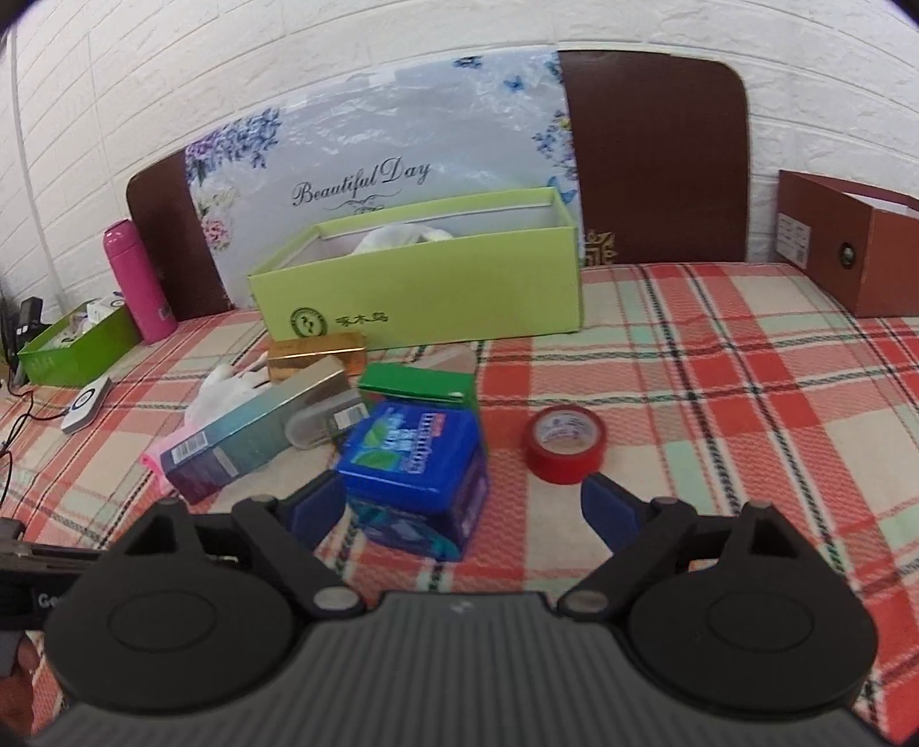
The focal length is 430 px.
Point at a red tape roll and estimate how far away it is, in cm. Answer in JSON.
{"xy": [564, 441], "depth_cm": 22.5}
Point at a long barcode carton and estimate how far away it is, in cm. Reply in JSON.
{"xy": [253, 437], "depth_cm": 25.7}
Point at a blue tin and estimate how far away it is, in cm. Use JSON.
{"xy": [417, 454], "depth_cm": 17.7}
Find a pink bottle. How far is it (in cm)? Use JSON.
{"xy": [138, 282], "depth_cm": 49.2}
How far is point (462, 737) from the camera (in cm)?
3.3
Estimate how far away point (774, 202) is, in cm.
38.7
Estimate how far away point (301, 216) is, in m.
0.471
